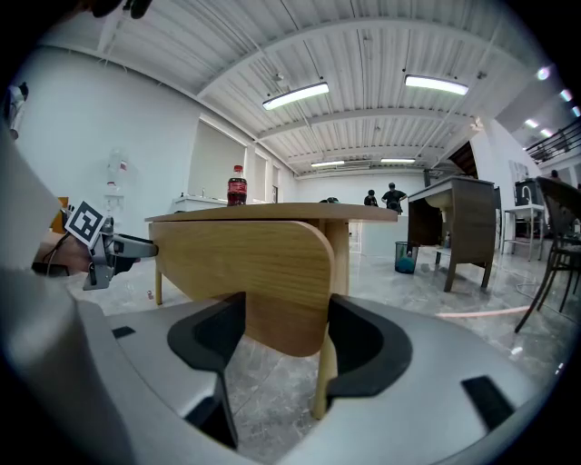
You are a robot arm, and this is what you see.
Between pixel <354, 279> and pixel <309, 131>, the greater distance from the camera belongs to pixel <309, 131>.
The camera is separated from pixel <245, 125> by 2.85 m.
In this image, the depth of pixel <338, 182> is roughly 5.30 m.
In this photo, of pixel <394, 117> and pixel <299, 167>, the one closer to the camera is pixel <394, 117>.
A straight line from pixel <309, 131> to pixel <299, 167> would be 2.27 m long.
